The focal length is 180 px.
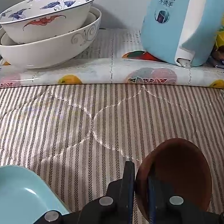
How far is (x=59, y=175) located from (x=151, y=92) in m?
0.179

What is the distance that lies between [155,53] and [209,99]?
0.416ft

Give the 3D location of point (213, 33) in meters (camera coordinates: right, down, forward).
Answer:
(0.126, -0.105, 0.184)

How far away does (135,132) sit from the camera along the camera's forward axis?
22.5 cm

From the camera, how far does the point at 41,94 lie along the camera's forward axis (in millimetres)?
261

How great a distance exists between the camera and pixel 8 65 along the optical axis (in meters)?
0.291

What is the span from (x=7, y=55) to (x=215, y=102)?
0.343 m

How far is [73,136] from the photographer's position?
0.220 m

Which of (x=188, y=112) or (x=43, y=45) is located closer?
(x=43, y=45)

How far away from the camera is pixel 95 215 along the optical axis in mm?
67

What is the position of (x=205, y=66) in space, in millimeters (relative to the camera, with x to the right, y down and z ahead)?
(175, -91, 295)

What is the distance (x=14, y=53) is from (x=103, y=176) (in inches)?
8.12

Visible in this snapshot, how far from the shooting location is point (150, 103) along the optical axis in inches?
9.97

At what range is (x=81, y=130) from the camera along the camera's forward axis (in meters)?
0.226

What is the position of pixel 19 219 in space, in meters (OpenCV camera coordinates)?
(-0.105, 0.111, 0.144)

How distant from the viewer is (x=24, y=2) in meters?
0.283

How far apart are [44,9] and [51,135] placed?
27.2 centimetres

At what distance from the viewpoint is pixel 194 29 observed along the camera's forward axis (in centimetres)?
19.6

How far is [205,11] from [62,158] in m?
0.250

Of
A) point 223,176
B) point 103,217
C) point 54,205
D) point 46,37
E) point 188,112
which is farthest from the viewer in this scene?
point 188,112

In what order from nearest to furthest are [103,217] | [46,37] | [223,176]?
[103,217] < [223,176] < [46,37]

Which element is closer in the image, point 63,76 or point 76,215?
point 76,215

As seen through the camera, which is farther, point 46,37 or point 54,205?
point 46,37
